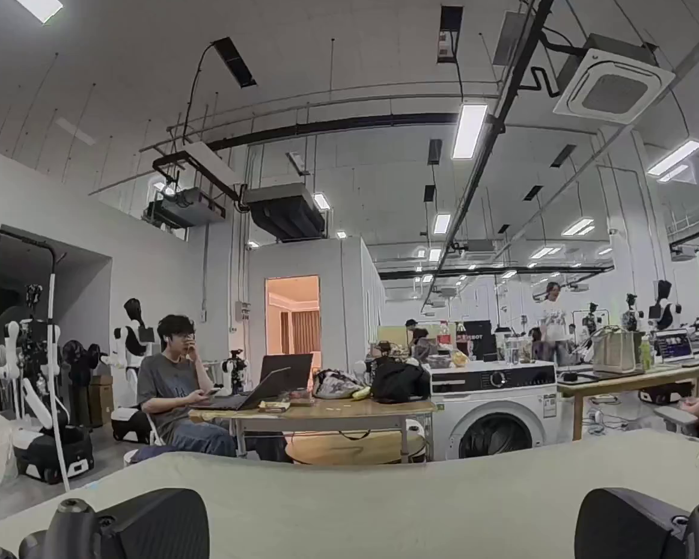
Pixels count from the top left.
Which is more close to camera, the surface at <508, 220> or the surface at <498, 165>?
Answer:
Between the surface at <508, 220> and the surface at <498, 165>, the one closer to the camera is the surface at <498, 165>.
which is deeper the surface at <167, 270> or the surface at <449, 486>
Answer:
Seen from the camera, of the surface at <167, 270> and the surface at <449, 486> the further one is the surface at <167, 270>.
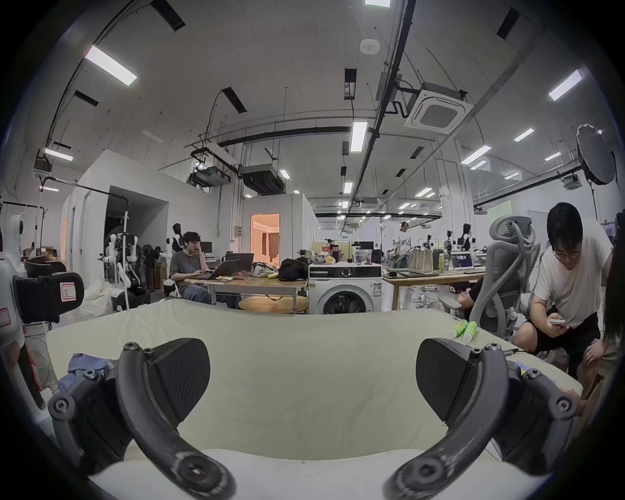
Which is more close to camera, the surface at <356, 309> or the surface at <281, 252>?
Answer:
Between the surface at <356, 309> and the surface at <281, 252>, the one closer to the camera is the surface at <356, 309>.
which is deeper the surface at <388, 230> or the surface at <205, 333>
Answer:
Seen from the camera, of the surface at <388, 230> and the surface at <205, 333> the further one is the surface at <388, 230>.
